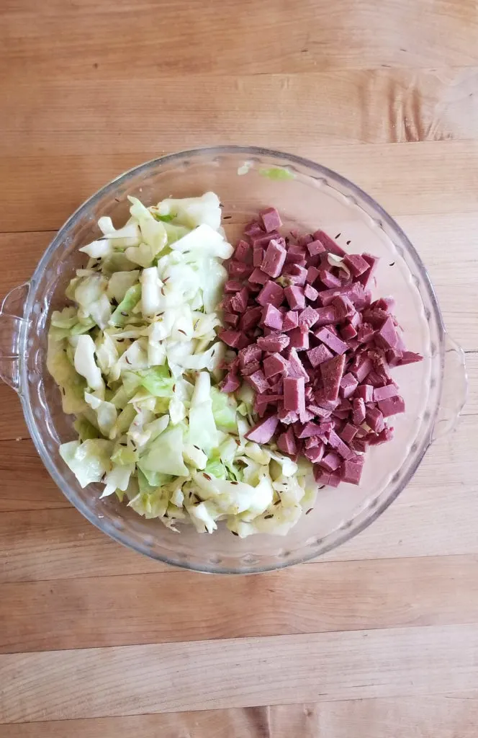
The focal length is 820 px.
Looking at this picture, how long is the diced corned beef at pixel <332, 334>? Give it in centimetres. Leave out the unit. 16.2
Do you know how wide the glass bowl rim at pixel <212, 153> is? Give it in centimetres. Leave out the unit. 24.2
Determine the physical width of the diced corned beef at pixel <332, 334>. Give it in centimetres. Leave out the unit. 10.4
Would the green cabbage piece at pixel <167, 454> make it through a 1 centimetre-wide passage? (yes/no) no
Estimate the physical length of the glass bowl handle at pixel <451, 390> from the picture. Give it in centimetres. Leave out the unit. 5.5
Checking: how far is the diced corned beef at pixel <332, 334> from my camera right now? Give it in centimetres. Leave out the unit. 46.2
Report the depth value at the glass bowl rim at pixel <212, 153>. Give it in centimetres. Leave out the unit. 47.3
